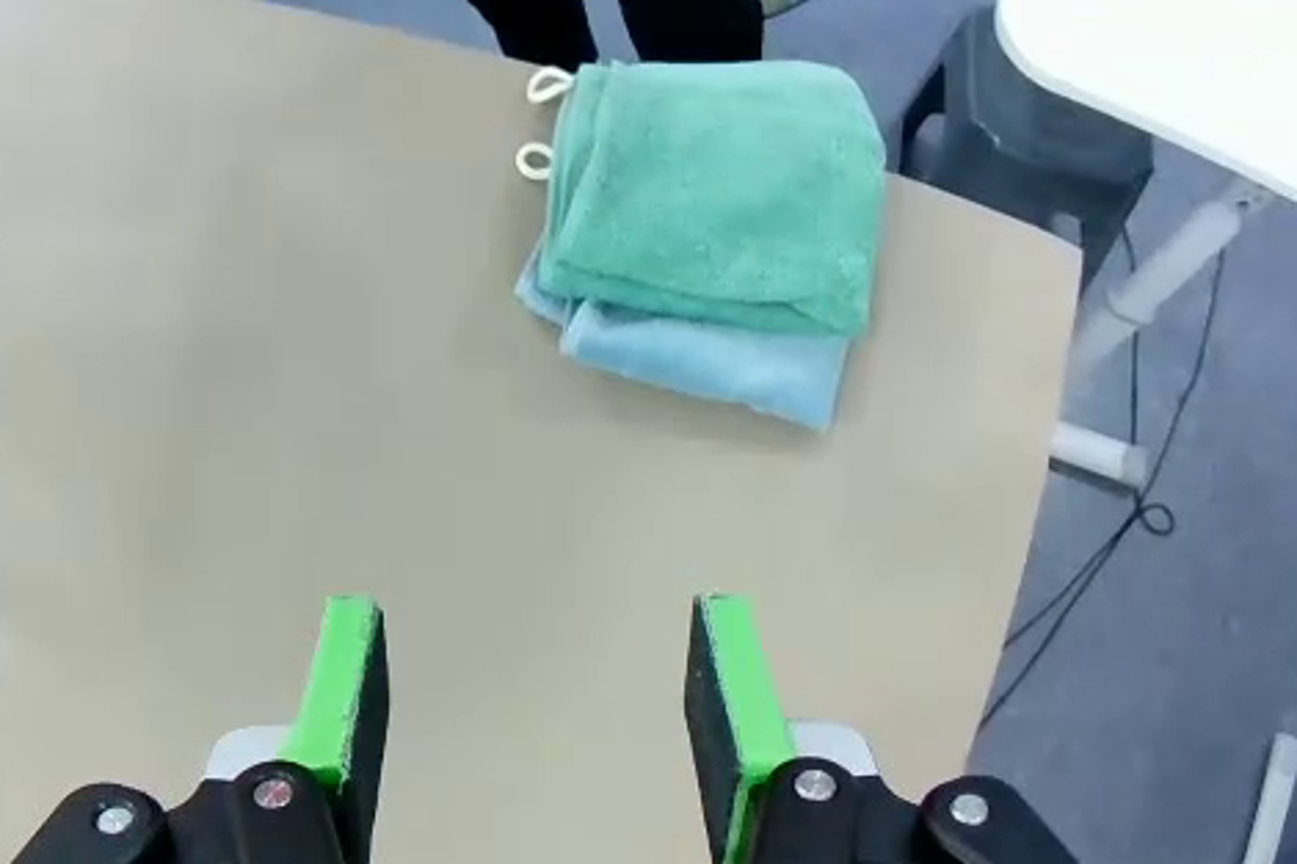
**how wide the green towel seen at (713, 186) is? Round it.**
0.18 m

